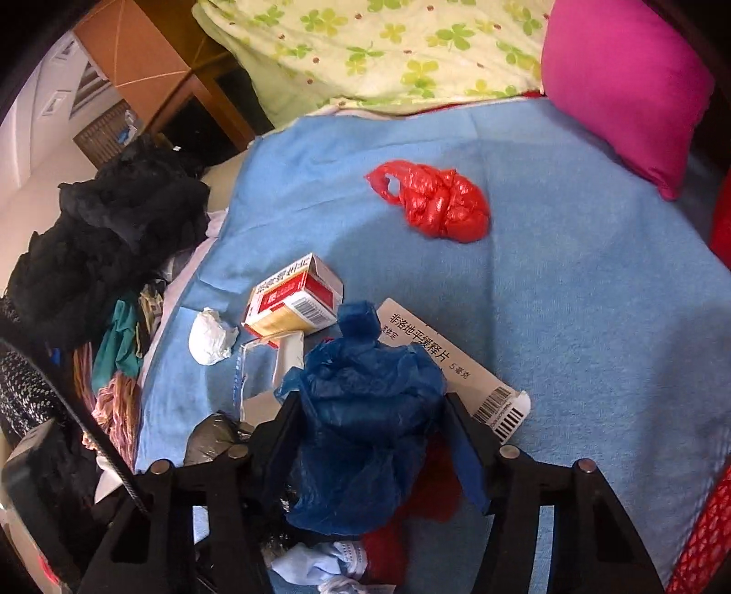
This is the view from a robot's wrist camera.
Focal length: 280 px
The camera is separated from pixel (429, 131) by 0.383 metres.
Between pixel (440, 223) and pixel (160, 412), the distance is 0.428 metres.
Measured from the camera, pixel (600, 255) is 0.159 metres away.
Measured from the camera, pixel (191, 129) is 0.679 metres away.
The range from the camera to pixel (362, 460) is 0.099 metres.
